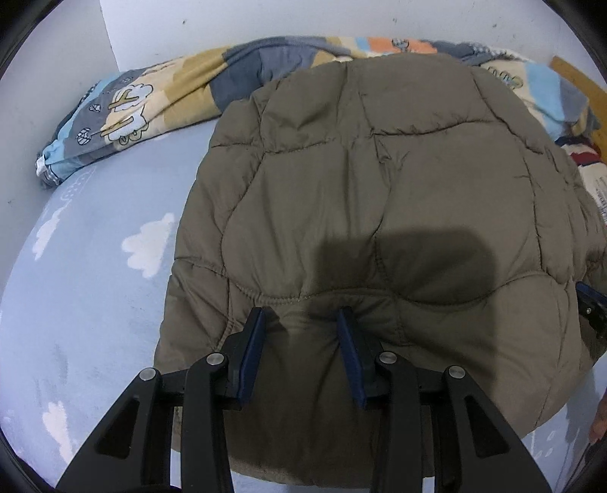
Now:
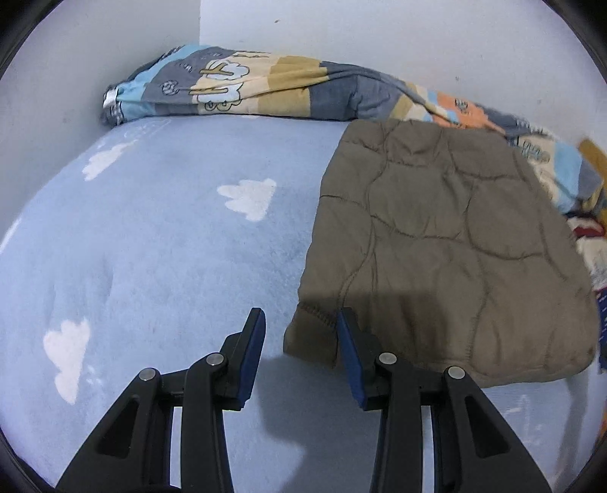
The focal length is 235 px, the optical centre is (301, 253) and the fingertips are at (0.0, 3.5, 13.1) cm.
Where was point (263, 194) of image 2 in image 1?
[160, 238]
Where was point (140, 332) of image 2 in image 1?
[89, 411]
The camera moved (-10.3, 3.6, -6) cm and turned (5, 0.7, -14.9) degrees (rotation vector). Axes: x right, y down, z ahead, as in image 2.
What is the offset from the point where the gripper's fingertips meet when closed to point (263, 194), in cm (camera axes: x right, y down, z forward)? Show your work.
In image 1: (160, 238)
Lens distortion: too large to triangulate
Estimated depth ≈ 28.1 cm
Right of the camera ≈ -4.8 cm
Down from the camera ≈ -7.3 cm
Offset = (right, down, depth) - fingertips = (-4.8, -7.3, 28.1) - (0.0, 3.5, 13.1) = (-4.8, -10.8, 15.0) cm
Would the fingertips close on that exact spot? no
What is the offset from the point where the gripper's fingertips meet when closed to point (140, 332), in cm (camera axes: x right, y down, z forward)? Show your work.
In image 1: (89, 411)
Lens distortion: too large to triangulate
Estimated depth ≈ 16.1 cm
Right of the camera ≈ -14.2 cm
Down from the camera ≈ 6.9 cm
Offset = (right, down, depth) - fingertips = (-14.2, 6.9, 16.1) - (0.0, 3.5, 13.1) = (-14.2, 3.4, 3.0) cm
Would the fingertips close on that exact spot? no
